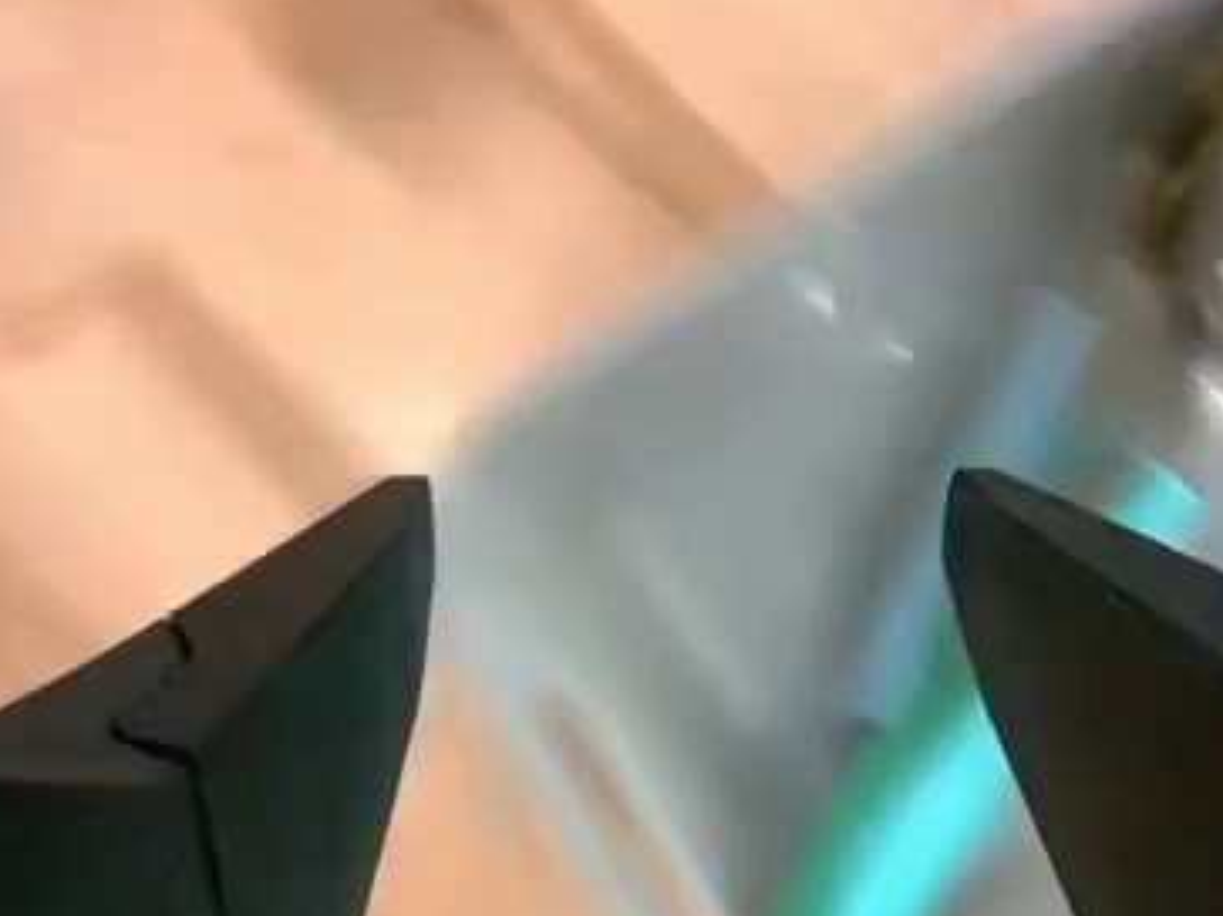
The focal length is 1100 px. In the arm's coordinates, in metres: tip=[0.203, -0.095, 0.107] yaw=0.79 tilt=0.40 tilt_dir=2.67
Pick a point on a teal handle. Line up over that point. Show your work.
Teal handle: at (921, 813)
Spot straight below the gripper: (734, 445)
Gap right in the image ≈ 0.034 m
Gap up in the image ≈ -0.064 m
Image right, in the arm's axes = (cos(yaw), sin(yaw)) = (cos(0.79), sin(0.79)) = (0.704, 0.710)
Image up, in the arm's axes = (-sin(yaw), cos(yaw)) = (-0.710, 0.704)
Move = gap right × image right + gap up × image up = 0.034 × (0.704, 0.710) + (-0.064) × (-0.710, 0.704) = (0.069, -0.021) m
Target = tip + move = (0.203, -0.095) + (0.069, -0.021) = (0.272, -0.116) m
Length of the move = √(0.069² + (-0.021)²) = 0.072 m
Already lined up (within 0.02 m)? 0.072 ≥ 0.02, so no
